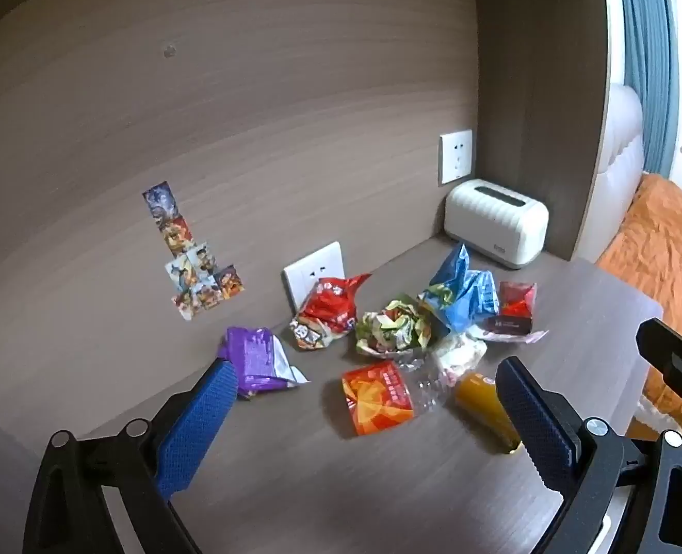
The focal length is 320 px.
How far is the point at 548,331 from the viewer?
13.99 inches

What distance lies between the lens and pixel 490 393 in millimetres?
268

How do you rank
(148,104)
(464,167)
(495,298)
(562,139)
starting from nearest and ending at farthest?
1. (148,104)
2. (495,298)
3. (562,139)
4. (464,167)

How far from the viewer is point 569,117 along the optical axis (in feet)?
1.107

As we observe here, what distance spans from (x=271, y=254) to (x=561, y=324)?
1.318 ft

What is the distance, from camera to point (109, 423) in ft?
1.053

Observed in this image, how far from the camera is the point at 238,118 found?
0.275 m

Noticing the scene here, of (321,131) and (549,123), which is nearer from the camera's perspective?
(321,131)

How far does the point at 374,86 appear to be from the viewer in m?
0.342

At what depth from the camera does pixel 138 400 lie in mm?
345

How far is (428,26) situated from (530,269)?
1.358ft

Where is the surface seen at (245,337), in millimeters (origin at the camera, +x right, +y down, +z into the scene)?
(-111, 70, 351)

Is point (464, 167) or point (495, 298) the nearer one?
point (495, 298)

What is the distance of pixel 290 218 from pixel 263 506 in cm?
32.1

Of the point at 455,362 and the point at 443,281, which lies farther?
the point at 443,281

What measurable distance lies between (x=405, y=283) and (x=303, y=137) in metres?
0.261

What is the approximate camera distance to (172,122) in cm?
23.9

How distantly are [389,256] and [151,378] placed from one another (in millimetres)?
405

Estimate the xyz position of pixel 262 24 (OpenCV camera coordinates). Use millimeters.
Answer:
(-83, -248, 231)

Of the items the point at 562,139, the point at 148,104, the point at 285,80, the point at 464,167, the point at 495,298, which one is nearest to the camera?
the point at 148,104

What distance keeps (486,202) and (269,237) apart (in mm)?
336

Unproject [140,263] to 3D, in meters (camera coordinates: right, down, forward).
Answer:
(-0.210, -0.014, 0.283)

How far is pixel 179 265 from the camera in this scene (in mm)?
313
